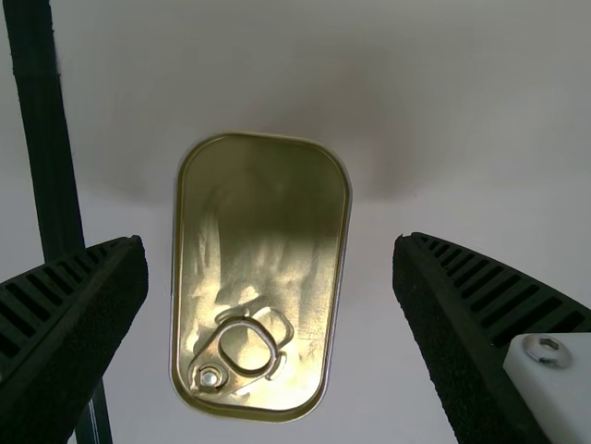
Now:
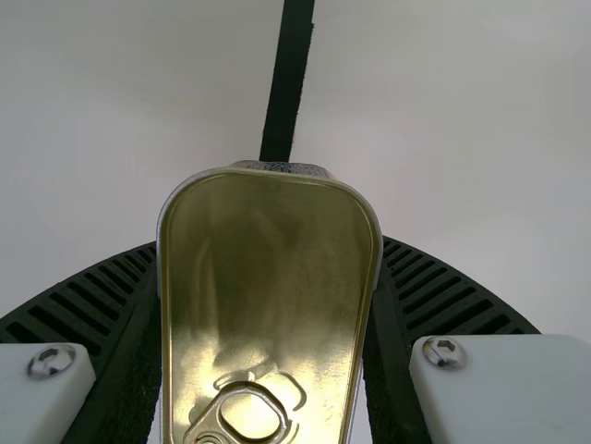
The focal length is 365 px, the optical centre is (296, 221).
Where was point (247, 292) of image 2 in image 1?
moved
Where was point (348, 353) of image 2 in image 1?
moved
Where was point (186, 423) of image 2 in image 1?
moved
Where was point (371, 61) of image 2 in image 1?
out of view
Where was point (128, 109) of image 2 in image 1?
out of view
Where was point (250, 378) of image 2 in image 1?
moved
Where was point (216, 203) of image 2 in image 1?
moved
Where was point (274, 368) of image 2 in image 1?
moved
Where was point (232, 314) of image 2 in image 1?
moved
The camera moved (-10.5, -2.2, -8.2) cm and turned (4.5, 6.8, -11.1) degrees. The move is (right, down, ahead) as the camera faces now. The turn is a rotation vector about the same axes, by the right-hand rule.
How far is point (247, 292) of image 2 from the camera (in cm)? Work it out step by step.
Same point in image 1: it moved, so can't triangulate
Depth by eye ≈ 9.6 cm
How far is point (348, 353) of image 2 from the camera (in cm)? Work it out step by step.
Same point in image 1: it moved, so can't triangulate
Depth by eye ≈ 9.8 cm
